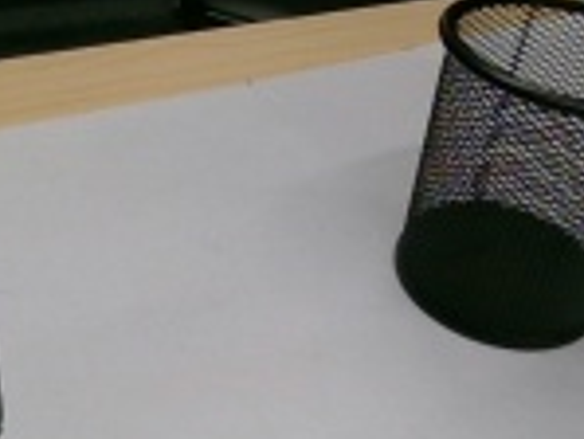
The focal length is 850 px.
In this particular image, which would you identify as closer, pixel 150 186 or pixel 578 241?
pixel 578 241

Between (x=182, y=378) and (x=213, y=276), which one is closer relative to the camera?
(x=182, y=378)

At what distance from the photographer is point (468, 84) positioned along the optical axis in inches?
10.37

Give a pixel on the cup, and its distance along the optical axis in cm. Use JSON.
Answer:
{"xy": [542, 162], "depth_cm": 25.8}

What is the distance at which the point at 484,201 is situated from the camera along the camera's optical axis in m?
0.275

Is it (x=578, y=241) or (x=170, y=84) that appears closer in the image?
(x=578, y=241)

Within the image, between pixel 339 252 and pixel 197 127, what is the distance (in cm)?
10.4

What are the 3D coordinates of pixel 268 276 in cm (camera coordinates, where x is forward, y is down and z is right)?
(31.7, 2.1, -0.8)

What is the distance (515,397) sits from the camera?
0.280 metres

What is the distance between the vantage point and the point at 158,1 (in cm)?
204.2

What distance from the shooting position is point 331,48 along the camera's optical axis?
1.726ft

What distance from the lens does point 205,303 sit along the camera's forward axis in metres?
0.302

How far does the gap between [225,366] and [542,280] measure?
0.110m

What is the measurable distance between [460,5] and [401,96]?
0.151 metres

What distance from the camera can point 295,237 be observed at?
0.339 metres

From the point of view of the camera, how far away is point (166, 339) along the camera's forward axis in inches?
11.23

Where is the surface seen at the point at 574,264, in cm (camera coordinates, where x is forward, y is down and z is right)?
(28.1, 1.5, 9.6)

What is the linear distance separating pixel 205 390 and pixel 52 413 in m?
0.046
